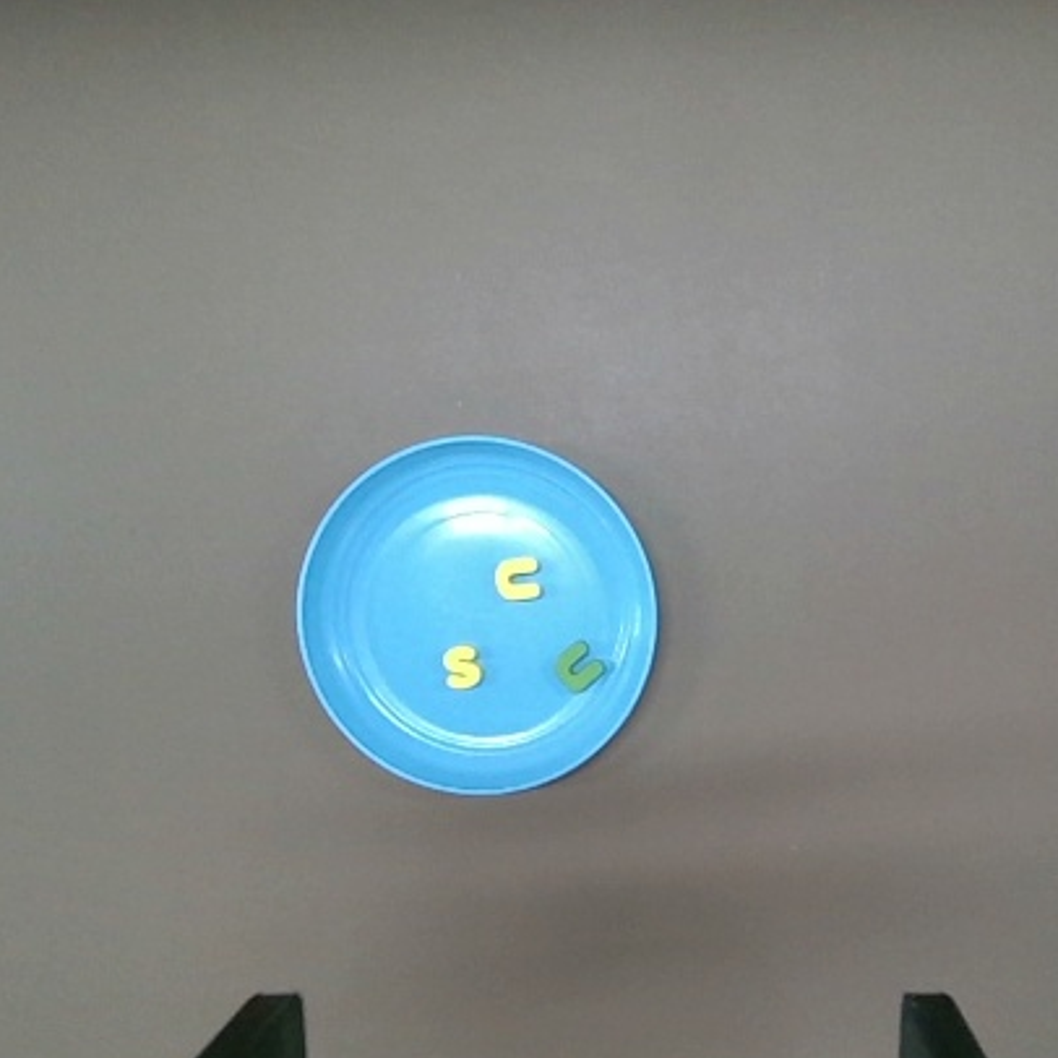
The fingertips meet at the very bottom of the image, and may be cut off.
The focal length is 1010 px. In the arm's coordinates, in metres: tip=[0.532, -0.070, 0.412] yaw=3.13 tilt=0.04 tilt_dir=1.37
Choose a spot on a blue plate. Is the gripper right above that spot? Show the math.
Blue plate: at (480, 590)
Spot straight below the gripper: (658, 651)
Offset right in the picture ≈ -0.098 m
Offset up in the picture ≈ 0.037 m
Picture right, in the arm's axes = (cos(yaw), sin(yaw)) = (cos(3.13), sin(3.13)) = (-1.000, 0.012)
Picture up, in the arm's axes = (-sin(yaw), cos(yaw)) = (-0.012, -1.000)
Move = offset right * picture right + offset up * picture up = -0.098 * (-1.000, 0.012) + 0.037 * (-0.012, -1.000) = (0.098, -0.038) m
Goal = tip + move = (0.532, -0.070) + (0.098, -0.038) = (0.630, -0.108) m
Distance to move = sqrt(0.098^2 + (-0.038)^2) = 0.105 m
Lined up (within 0.02 m)? 0.105 >= 0.02, so no
